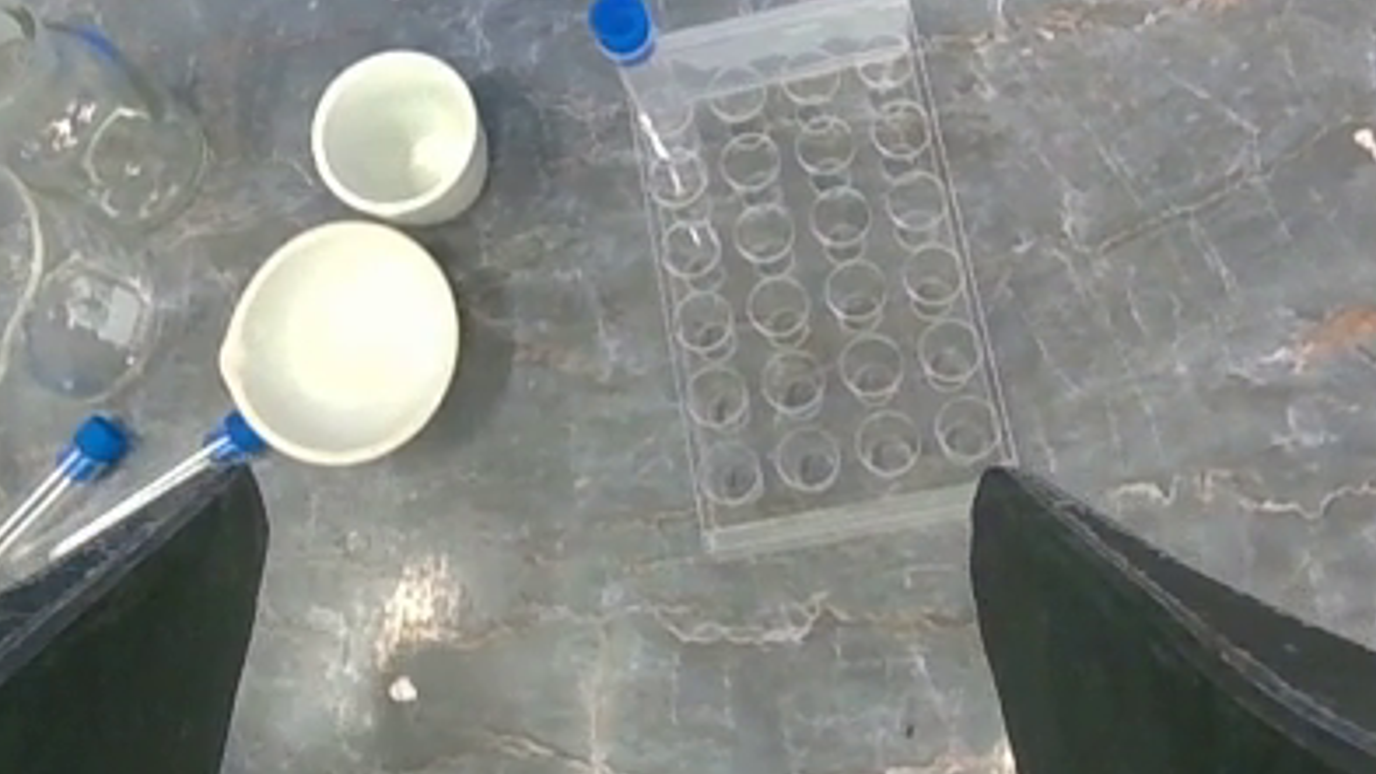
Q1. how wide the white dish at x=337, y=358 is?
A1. 2.5 inches

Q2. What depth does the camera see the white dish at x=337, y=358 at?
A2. 14.5 inches

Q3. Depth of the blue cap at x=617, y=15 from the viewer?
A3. 11.8 inches

